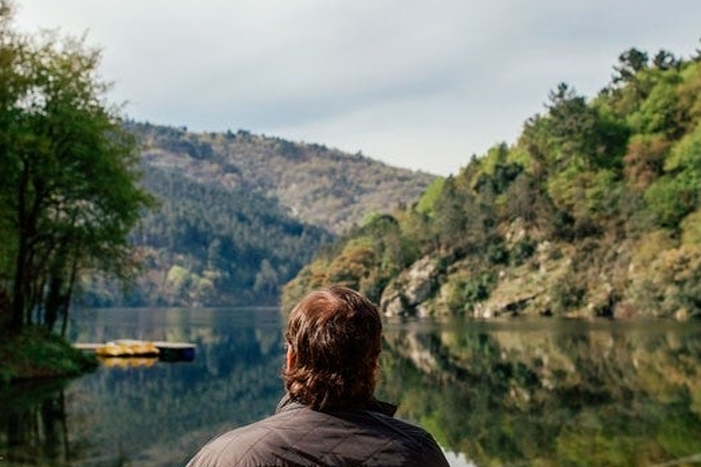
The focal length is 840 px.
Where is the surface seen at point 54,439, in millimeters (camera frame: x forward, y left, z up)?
(20713, 7169, -4922)

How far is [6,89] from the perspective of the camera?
109 ft

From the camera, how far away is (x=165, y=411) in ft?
89.6

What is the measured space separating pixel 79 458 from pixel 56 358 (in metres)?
20.8

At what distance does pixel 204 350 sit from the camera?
58.1m

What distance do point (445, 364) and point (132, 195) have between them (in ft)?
56.6

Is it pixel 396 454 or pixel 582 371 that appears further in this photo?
pixel 582 371

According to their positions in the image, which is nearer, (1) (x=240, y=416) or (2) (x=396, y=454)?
(2) (x=396, y=454)

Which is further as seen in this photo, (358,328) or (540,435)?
(540,435)

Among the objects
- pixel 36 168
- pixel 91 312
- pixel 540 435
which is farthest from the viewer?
pixel 91 312

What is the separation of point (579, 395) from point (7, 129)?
971 inches

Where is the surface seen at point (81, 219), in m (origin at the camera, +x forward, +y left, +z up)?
(39.47, 12.75, 0.70)

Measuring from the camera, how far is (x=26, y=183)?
3612 cm

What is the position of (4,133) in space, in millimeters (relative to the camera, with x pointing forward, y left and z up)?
(33049, 13864, 4012)

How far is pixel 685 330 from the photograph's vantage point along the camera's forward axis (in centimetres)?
6705

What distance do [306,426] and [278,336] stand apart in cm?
7727

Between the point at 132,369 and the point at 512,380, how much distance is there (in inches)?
758

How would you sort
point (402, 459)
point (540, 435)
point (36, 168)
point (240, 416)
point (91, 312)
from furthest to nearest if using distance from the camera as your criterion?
point (91, 312) > point (36, 168) > point (240, 416) > point (540, 435) > point (402, 459)

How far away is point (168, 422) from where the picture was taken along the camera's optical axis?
24974mm

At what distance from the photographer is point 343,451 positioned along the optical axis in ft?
8.34

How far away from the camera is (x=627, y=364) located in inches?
1565

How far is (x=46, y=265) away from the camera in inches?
1653

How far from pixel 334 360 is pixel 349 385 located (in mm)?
90
